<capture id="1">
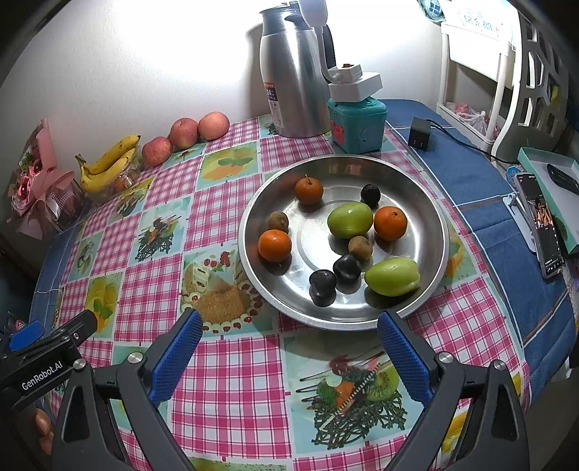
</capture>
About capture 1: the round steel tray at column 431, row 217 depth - 22.1 cm
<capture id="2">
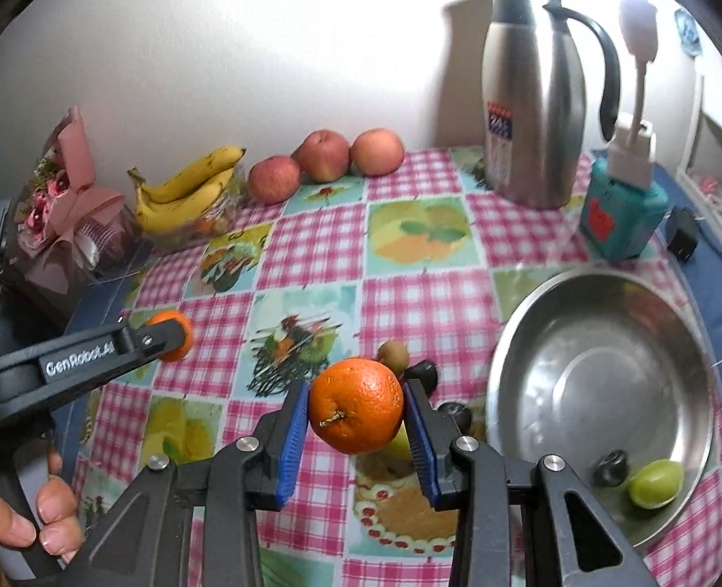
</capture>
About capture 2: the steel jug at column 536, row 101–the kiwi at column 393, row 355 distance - 28.5 cm
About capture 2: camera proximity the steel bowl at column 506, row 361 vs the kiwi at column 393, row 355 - the steel bowl
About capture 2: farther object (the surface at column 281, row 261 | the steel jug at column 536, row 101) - the surface at column 281, row 261
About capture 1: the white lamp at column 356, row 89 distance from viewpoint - 24.3 cm
